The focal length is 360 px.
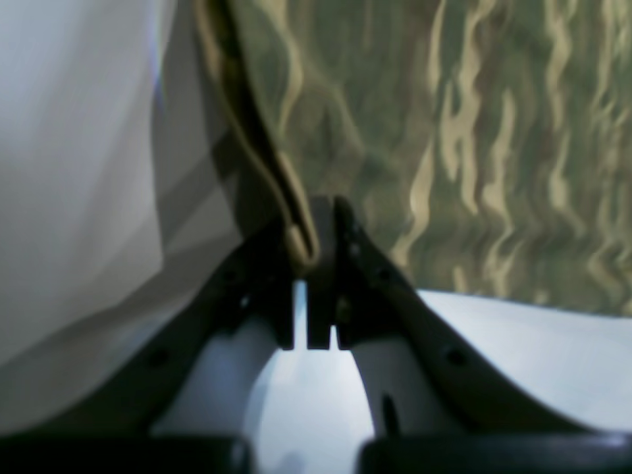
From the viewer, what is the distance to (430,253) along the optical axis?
0.525ft

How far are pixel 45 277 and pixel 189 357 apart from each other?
2.30 inches

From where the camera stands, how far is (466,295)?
0.170 metres

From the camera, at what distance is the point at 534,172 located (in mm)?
194

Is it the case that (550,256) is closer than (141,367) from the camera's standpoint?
No

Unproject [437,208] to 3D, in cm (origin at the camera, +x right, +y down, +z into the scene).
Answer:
(5.4, -1.3, 16.0)

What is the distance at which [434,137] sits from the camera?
16.3 cm

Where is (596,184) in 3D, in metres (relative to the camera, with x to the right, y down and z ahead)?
(0.169, -0.032, 0.216)

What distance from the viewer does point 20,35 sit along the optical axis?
0.086 metres

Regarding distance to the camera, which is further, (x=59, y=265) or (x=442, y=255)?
(x=442, y=255)

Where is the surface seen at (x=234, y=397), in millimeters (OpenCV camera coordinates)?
(-19, 37, 81)

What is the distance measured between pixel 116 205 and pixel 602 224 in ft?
0.843

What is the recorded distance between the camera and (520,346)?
0.624 feet

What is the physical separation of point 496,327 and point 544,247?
0.177ft

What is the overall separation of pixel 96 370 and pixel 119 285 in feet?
0.080

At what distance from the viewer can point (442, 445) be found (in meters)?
0.039

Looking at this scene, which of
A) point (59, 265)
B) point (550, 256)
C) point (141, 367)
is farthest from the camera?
point (550, 256)

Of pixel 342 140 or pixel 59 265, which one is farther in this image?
pixel 342 140

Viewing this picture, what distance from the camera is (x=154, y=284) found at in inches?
4.15

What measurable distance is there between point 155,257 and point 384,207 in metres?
0.088

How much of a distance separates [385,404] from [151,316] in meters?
0.070

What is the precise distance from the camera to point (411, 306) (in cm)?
7.6

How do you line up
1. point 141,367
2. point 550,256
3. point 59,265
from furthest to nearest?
1. point 550,256
2. point 59,265
3. point 141,367
